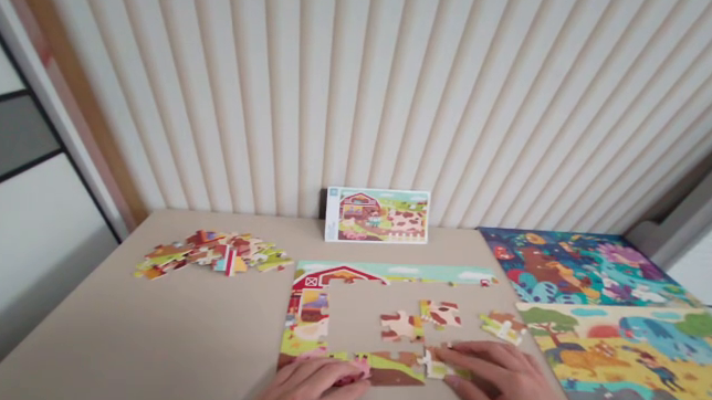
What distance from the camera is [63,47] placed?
0.434m

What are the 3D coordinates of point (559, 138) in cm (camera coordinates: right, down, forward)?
(30.9, -12.1, 52.3)

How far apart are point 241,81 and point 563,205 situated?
58.6 centimetres

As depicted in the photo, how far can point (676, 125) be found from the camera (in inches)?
19.99

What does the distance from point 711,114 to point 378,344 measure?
0.634 metres

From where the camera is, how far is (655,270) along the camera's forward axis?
57.0cm

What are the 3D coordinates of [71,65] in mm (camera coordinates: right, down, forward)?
(-347, -217, 450)

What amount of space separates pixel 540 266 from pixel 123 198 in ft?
2.336

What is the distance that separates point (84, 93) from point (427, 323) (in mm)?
598

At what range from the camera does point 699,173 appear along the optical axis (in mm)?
550

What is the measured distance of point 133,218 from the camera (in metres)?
0.620

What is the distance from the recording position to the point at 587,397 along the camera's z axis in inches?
13.45

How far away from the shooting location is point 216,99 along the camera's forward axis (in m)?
0.484

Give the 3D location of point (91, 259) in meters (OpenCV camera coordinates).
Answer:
(-0.358, 0.110, 0.468)

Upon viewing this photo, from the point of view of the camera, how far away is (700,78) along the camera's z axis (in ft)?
1.519

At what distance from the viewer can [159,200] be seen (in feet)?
1.955

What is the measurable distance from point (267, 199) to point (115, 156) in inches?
9.36

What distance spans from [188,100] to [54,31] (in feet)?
0.508
